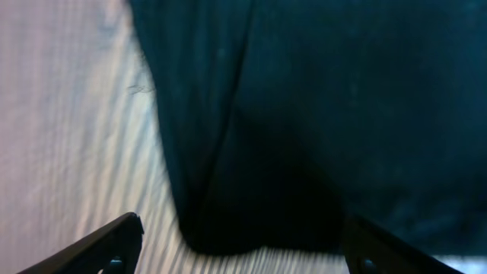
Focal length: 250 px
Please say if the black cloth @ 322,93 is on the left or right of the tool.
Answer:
Looks like right.
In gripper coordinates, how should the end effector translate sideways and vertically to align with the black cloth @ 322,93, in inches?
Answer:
Go 1.5 inches right and 1.6 inches up.
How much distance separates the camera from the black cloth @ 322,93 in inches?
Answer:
4.7 inches from the camera.
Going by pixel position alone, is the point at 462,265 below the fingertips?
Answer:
Yes.
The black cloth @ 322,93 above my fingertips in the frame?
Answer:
Yes.
